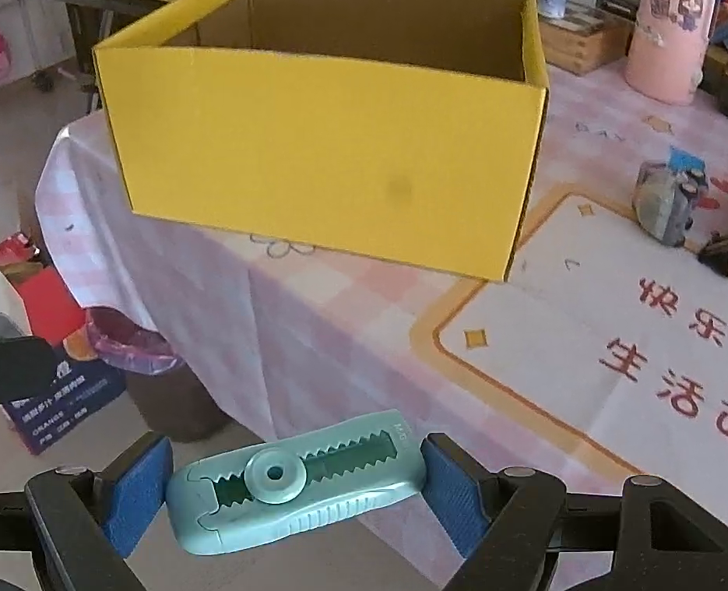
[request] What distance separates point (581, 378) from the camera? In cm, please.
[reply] 26.9 cm.
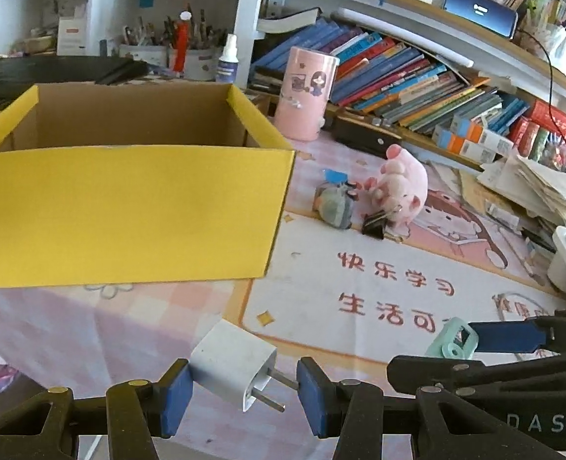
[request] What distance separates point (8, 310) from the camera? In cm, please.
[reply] 26.2 cm.
